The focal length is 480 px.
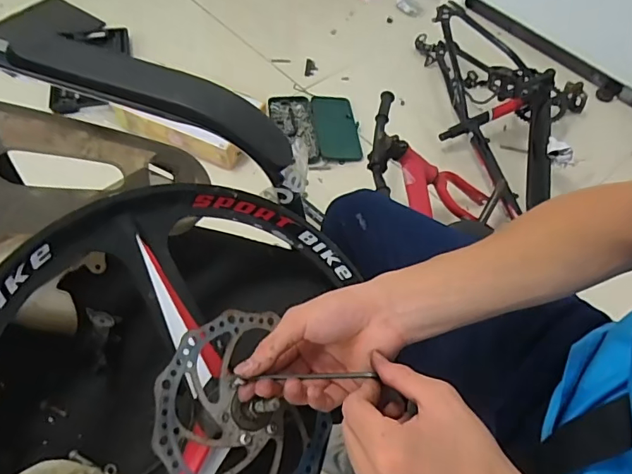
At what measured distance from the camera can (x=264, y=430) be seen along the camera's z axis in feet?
1.252

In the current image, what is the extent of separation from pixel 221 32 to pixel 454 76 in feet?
2.525

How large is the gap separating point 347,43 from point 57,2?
928 millimetres

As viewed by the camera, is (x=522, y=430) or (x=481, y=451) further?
(x=522, y=430)

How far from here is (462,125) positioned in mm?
1286

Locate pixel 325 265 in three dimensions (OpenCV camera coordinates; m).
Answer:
(0.012, 0.032, 0.536)

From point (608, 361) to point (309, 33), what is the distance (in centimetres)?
142.8

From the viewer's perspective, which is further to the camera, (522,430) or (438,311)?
(522,430)

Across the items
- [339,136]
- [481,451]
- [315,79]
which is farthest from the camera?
[315,79]

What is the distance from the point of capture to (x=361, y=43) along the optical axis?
62.95 inches

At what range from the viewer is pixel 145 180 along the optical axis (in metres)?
0.512

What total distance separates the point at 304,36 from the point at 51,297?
1.341 meters

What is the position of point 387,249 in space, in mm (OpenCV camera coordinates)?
(87, 15, 577)

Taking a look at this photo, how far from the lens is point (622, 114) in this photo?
144.5 centimetres

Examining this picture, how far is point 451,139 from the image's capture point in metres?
1.315

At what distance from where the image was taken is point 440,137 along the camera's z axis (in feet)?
4.231

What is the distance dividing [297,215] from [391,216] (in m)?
0.151

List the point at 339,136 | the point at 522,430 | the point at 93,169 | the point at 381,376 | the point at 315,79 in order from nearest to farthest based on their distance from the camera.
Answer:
1. the point at 381,376
2. the point at 522,430
3. the point at 93,169
4. the point at 339,136
5. the point at 315,79

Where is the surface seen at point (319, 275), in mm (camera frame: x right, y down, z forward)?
(5, 44, 543)

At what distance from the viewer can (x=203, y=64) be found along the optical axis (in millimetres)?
1527

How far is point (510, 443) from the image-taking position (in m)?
0.423

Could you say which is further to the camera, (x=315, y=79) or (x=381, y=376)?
(x=315, y=79)

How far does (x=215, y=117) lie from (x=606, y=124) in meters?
1.422
